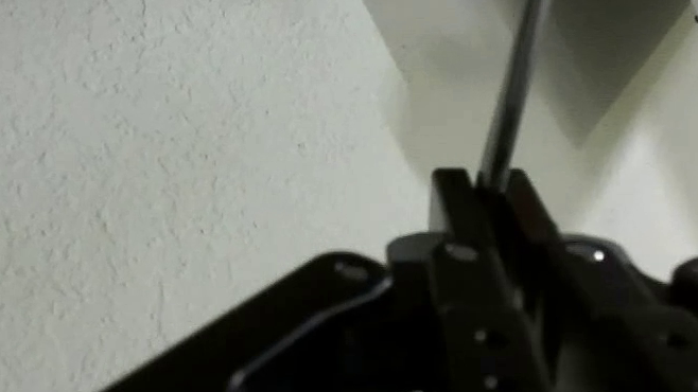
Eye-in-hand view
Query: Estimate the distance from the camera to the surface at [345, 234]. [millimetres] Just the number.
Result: 487
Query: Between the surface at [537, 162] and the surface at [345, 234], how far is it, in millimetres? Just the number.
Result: 260
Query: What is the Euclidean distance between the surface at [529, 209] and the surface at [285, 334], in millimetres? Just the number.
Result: 62
